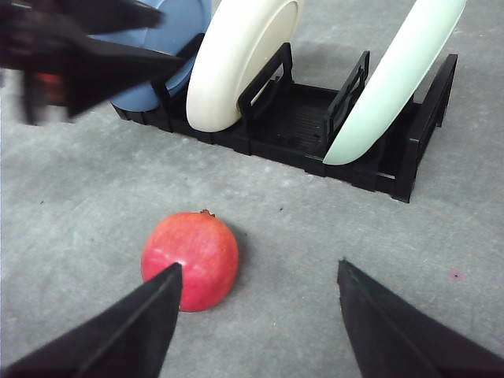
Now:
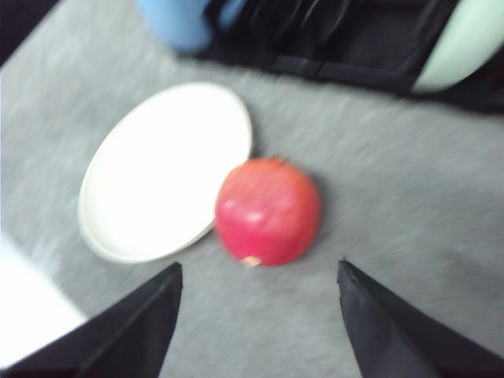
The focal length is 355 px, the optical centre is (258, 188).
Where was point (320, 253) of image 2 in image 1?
[237, 300]
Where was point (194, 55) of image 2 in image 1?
[136, 119]
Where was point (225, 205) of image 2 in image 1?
[153, 252]
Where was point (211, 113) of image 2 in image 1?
[148, 170]
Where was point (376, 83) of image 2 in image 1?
[292, 158]
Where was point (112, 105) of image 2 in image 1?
[48, 154]
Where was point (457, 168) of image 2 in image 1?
[350, 230]
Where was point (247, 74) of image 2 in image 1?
[184, 140]
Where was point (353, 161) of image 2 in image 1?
[271, 220]
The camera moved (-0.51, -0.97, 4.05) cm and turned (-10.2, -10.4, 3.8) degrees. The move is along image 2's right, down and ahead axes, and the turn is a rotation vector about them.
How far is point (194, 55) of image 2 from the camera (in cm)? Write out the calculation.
Same point in image 1: (136, 119)
Lens distortion: small
Without the rotation = (136, 119) rotated by (10.2, 10.4, -3.8) degrees = (194, 61)
Disparity in y = 61 − 55 = 6 px, too small to triangulate
Depth ≈ 44.4 cm
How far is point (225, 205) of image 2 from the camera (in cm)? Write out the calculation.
Same point in image 1: (153, 252)
Lens distortion: small
Without the rotation = (153, 252) rotated by (10.2, 10.4, -3.8) degrees = (224, 191)
Disparity in y = 191 − 205 = -14 px
Pixels from centre = 191 − 188 = 3 px
Depth = (focal length × move down − pixels from centre × move ahead) ÷ disparity = (355 × (-0.97) − 3 × 4.05) ÷ (-14) = (-344.35 − 12.15) ÷ (-14) = -356.5 ÷ (-14) = 25.5 cm
